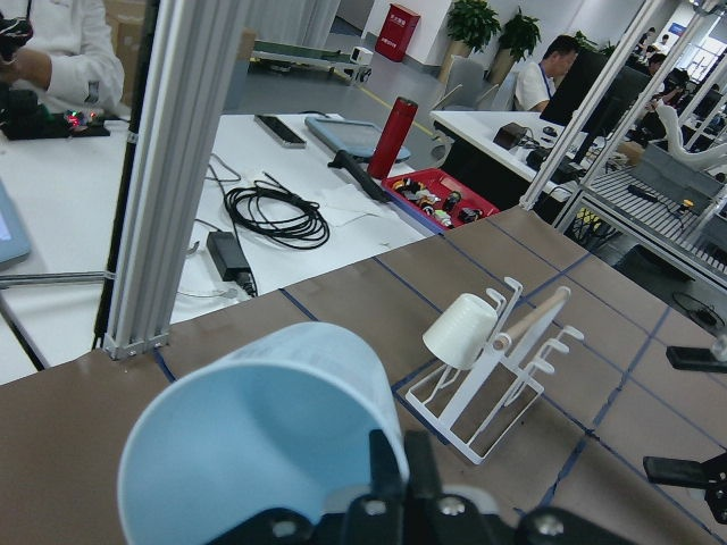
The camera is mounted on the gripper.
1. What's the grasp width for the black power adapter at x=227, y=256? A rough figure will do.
2 in
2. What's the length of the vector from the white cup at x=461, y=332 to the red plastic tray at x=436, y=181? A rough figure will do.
38 in
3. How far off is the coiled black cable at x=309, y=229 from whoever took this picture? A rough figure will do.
44 in
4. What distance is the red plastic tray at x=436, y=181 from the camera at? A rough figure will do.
62 in
